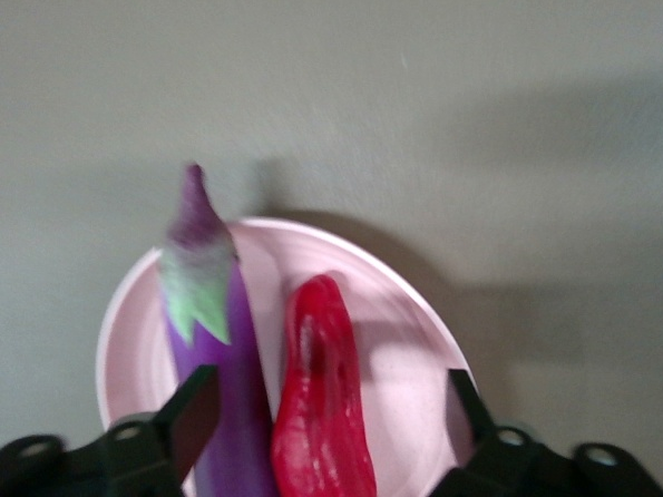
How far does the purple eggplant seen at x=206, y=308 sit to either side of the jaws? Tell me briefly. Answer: Maybe 50 millimeters left.
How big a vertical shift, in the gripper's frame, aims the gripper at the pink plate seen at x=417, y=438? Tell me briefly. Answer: Around 41 millimeters down, I think.
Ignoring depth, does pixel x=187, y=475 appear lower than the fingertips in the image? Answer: Yes.
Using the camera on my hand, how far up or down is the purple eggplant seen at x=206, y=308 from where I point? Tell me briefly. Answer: Approximately 32 millimeters up.
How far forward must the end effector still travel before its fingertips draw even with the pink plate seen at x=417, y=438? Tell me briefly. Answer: 41 millimeters ahead.
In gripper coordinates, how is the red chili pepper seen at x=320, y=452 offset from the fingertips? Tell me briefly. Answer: 6 millimeters left, 30 millimeters down and 12 millimeters forward.
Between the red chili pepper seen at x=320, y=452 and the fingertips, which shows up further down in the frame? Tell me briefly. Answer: In the frame, the red chili pepper seen at x=320, y=452 appears further down.
